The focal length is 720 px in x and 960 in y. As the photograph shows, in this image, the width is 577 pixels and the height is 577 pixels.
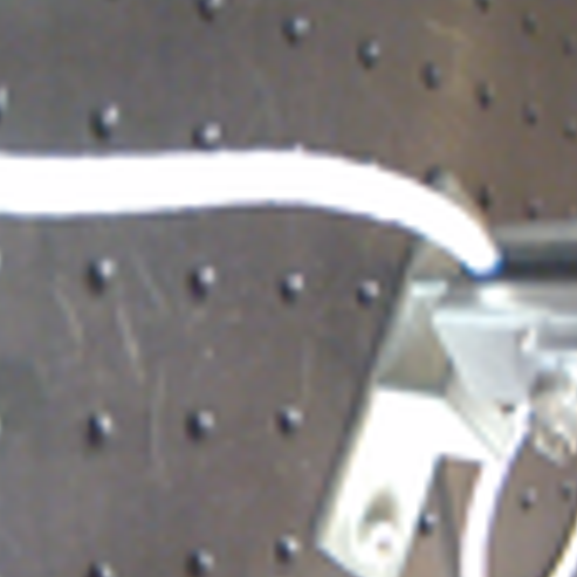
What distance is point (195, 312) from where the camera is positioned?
0.541 ft

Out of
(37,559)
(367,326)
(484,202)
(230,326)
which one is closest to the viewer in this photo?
(37,559)

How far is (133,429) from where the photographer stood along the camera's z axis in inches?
6.12

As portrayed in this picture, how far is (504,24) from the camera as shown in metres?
0.232

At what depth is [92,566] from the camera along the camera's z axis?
5.86 inches

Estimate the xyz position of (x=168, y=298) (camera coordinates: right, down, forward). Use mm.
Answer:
(-27, 2, 161)

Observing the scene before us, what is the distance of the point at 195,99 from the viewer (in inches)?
6.50

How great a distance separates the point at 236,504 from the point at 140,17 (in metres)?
0.089

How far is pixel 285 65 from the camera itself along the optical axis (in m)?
0.180

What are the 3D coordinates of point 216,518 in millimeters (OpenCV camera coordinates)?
(-17, 41, 167)

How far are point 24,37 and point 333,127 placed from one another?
0.082 metres

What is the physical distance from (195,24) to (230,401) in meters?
0.068

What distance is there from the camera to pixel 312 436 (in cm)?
18.3

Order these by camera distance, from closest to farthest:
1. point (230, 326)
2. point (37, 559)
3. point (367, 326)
point (37, 559) → point (230, 326) → point (367, 326)

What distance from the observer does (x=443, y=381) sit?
0.589 ft

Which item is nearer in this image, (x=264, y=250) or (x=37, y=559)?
(x=37, y=559)

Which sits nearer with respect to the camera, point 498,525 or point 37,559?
point 37,559

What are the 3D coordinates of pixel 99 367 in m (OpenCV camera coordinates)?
(-0.041, 0.013, 0.151)

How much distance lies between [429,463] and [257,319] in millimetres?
65

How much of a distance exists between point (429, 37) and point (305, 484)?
4.16 inches

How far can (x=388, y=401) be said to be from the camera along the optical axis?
0.635 ft

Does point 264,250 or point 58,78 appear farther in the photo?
point 264,250
